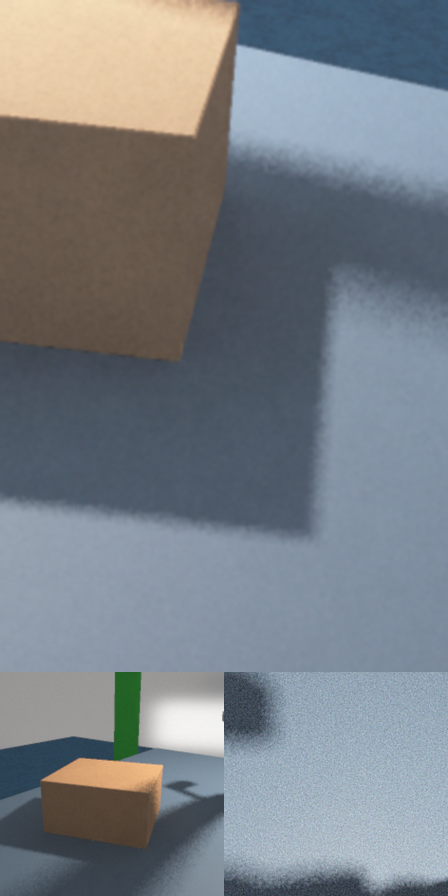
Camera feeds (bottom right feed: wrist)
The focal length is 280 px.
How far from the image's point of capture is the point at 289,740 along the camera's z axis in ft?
0.537

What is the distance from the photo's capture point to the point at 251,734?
162 mm

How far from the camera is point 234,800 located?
153 millimetres

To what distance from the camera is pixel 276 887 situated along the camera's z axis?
0.475 ft

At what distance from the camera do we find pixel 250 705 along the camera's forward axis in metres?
0.166

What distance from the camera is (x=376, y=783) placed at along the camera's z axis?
0.163 m
